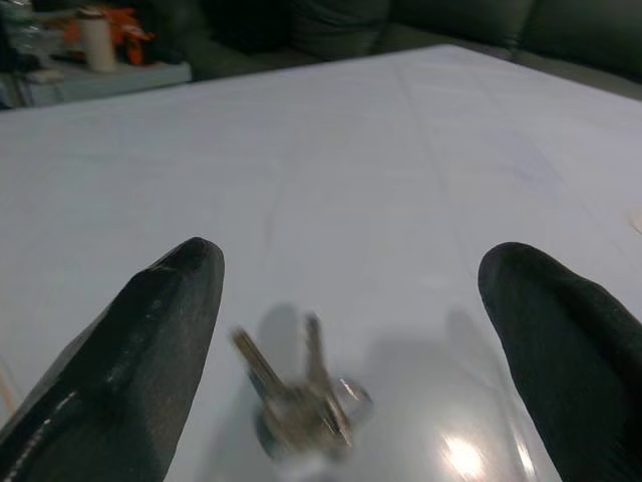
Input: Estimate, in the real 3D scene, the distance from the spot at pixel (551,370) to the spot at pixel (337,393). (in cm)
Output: Around 9.5 cm, point to point.
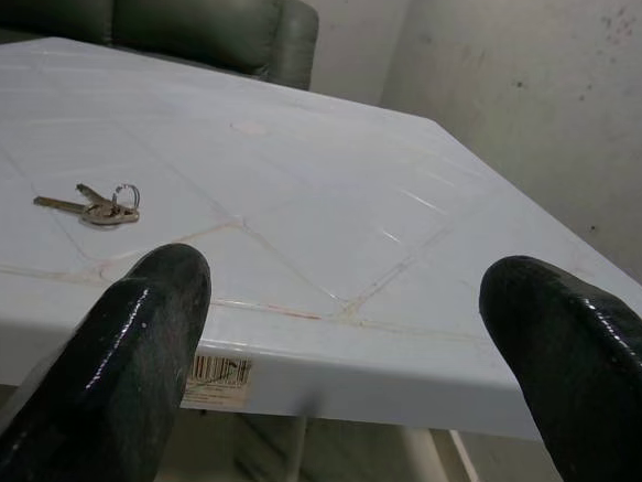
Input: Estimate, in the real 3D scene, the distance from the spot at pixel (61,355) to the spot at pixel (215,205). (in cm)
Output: Around 28.8 cm, point to point.
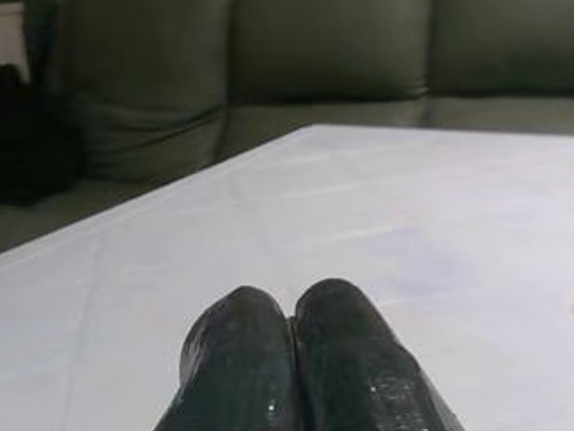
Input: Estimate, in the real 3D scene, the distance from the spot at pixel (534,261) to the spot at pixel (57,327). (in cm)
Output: Around 27.6 cm, point to point.
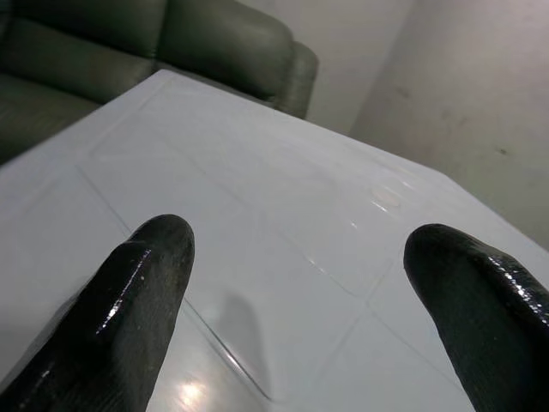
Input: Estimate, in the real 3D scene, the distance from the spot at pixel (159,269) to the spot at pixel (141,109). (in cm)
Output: Around 41.6 cm, point to point.
